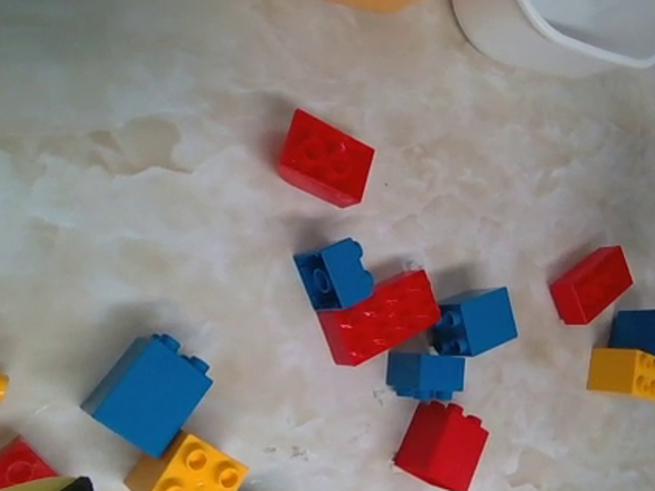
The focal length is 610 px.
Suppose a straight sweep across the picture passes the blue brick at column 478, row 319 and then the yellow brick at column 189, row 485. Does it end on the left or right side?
Left.
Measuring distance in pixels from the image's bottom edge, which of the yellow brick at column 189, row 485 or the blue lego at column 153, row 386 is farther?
The blue lego.
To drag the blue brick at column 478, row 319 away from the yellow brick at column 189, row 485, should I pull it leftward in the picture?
No.
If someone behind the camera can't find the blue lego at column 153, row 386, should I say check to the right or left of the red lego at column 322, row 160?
Left.
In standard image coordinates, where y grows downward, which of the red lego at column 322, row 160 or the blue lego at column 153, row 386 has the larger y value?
The blue lego.
